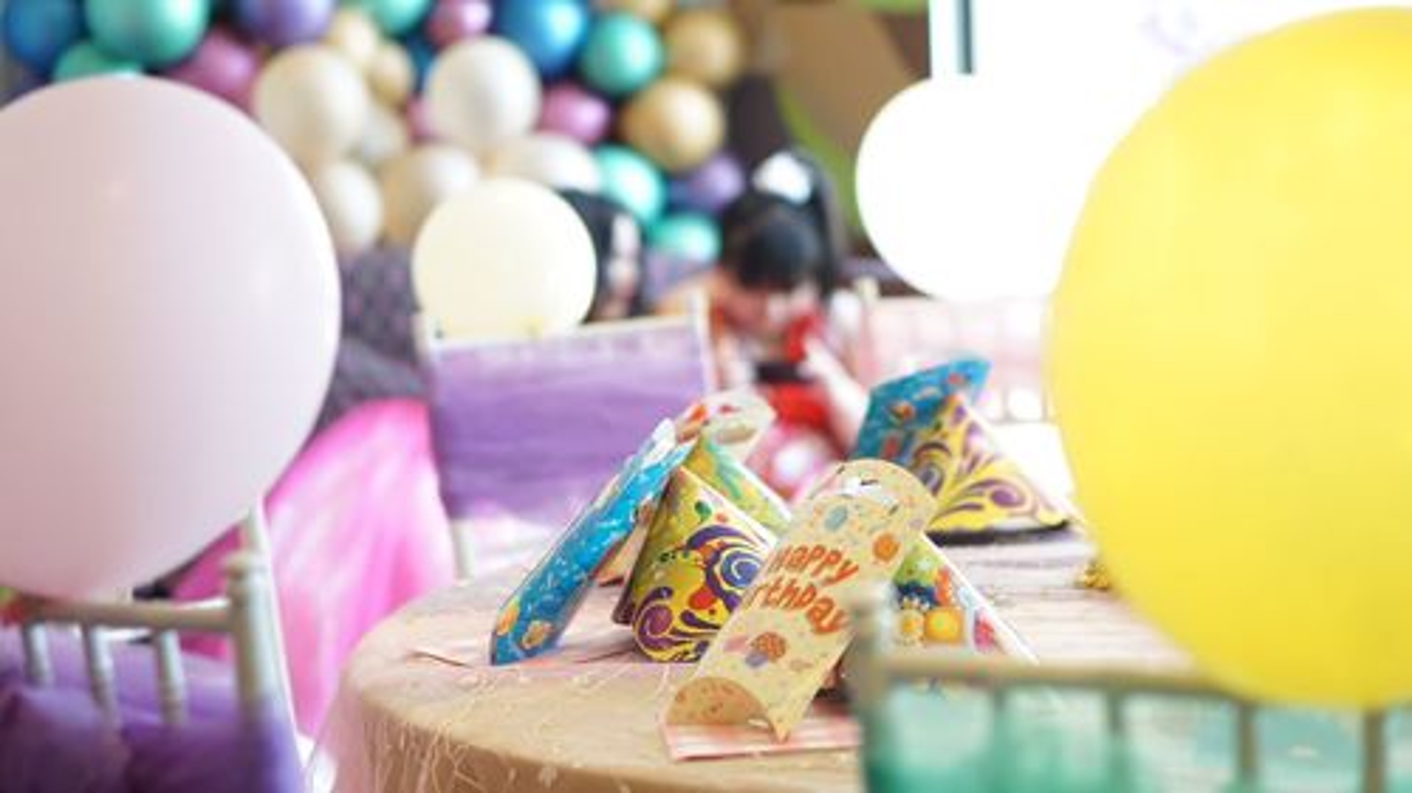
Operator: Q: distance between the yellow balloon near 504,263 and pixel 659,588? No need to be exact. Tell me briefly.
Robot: The distance separating the yellow balloon near 504,263 and pixel 659,588 is roughly 98 cm.
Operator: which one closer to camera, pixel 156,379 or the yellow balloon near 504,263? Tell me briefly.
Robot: Out of pixel 156,379 and the yellow balloon near 504,263, closest to the camera is pixel 156,379.
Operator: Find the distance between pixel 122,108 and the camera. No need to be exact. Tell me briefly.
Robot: Relative to the camera, pixel 122,108 sits at a depth of 302 cm.
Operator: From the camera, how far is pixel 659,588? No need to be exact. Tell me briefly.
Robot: The distance from the camera to pixel 659,588 is 337 cm.
